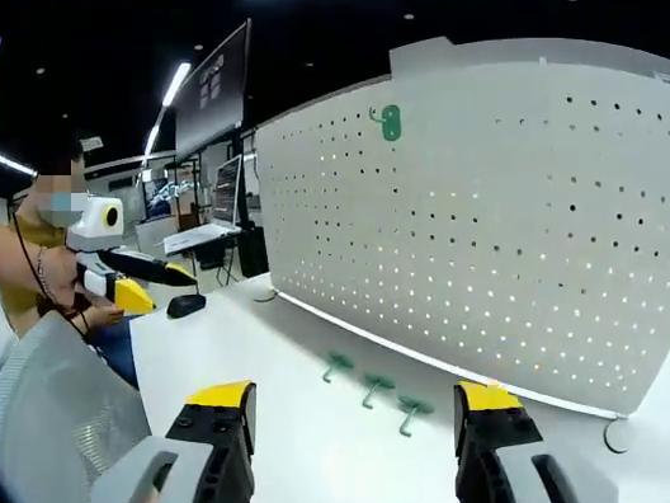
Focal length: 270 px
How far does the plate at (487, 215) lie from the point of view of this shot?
About 9.4 inches
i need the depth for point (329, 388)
About 12.2 inches
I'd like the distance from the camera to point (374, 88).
About 11.6 inches
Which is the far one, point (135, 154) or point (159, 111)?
Point (135, 154)
